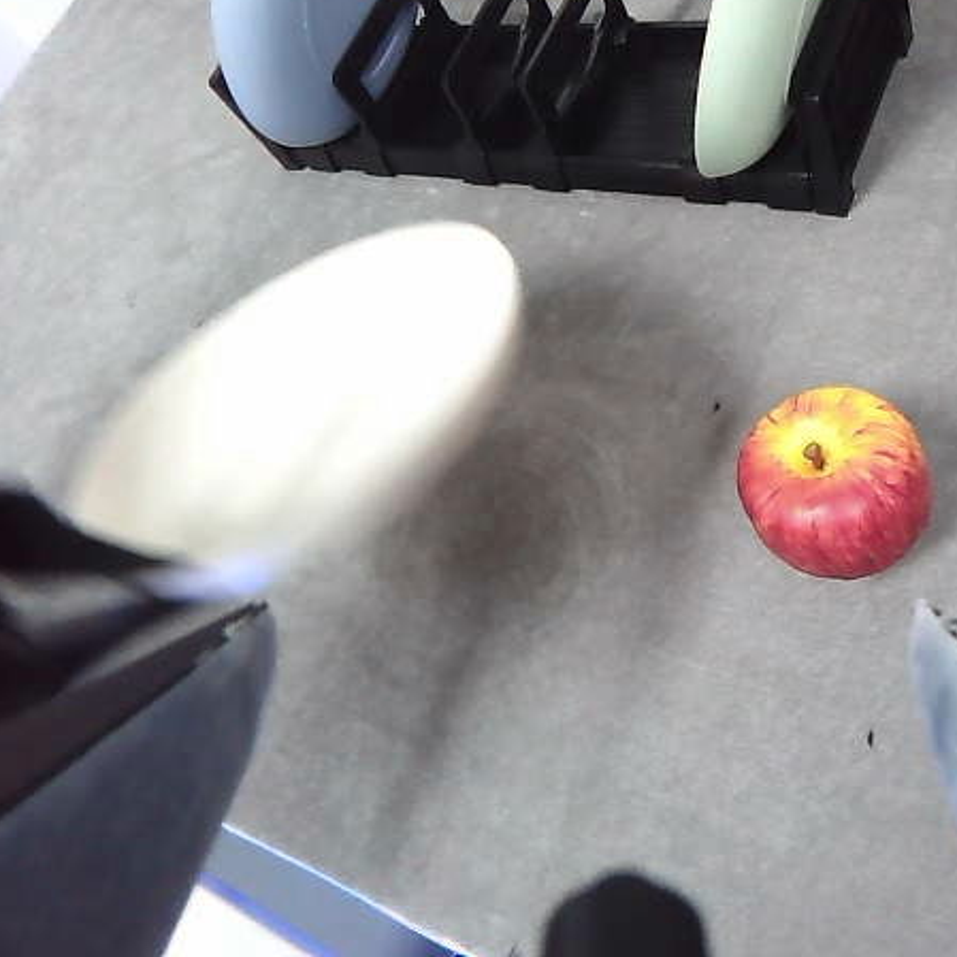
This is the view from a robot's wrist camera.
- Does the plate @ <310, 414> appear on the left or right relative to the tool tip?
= left
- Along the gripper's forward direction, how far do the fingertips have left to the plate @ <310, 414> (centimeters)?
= 28
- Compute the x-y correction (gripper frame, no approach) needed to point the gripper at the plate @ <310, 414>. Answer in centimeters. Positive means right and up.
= (-13, -7)
